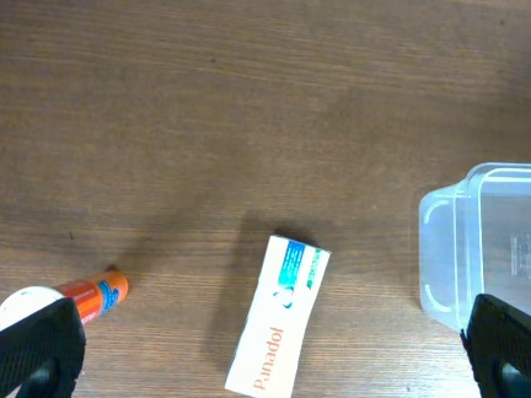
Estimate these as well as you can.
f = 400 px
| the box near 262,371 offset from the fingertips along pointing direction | 13.4 cm |
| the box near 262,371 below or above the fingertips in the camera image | Below |
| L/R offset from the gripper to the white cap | Left by 11.8 cm |
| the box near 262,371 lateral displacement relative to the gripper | Left by 1.2 cm |
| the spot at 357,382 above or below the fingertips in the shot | Below |
